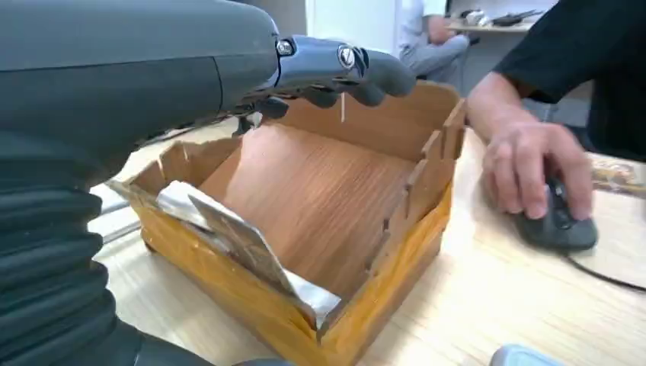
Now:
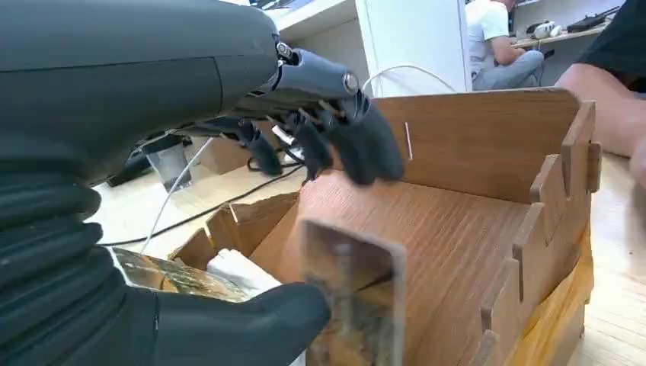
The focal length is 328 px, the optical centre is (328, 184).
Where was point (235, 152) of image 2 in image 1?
hidden
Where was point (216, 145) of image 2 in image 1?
hidden
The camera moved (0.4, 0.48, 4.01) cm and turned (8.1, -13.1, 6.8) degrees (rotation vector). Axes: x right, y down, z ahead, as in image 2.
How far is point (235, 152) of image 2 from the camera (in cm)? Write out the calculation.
Match in image 1: hidden, so can't triangulate
Depth ≈ 70.5 cm
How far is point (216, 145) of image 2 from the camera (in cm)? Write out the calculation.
Match in image 1: hidden, so can't triangulate
Depth ≈ 68.4 cm
